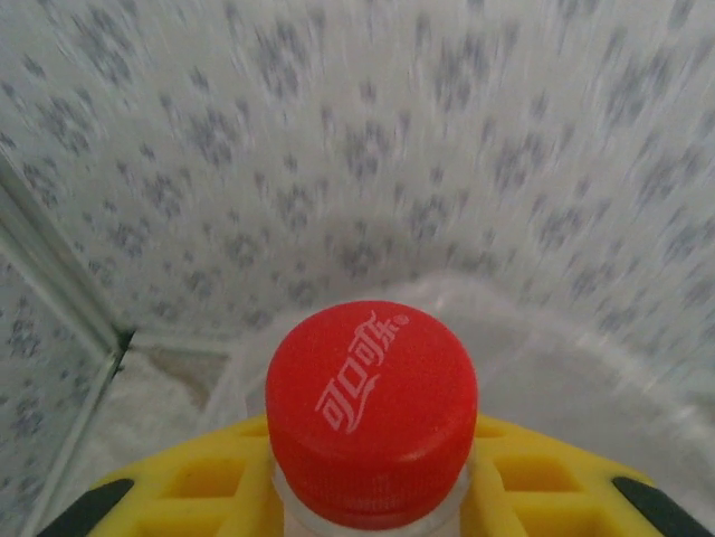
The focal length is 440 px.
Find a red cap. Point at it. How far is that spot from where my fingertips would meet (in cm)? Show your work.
Where the fingertips would meet: pixel (369, 434), depth ~ 9.3 cm
Red cap: pixel (371, 383), depth ~ 6.1 cm
Ahead = object depth - fingertip depth = 6.1 - 9.3 = -3.2 cm
Right of the fingertips ~ 0.0 cm
Down from the fingertips ~ -1.9 cm
Distance = sqrt(ahead**2 + right**2 + down**2) = sqrt((-3.2)**2 + 0.0**2 + (-1.9)**2) = 3.7 cm
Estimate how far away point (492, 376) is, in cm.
54.1
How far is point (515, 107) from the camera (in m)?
0.30
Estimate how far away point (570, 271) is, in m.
0.42
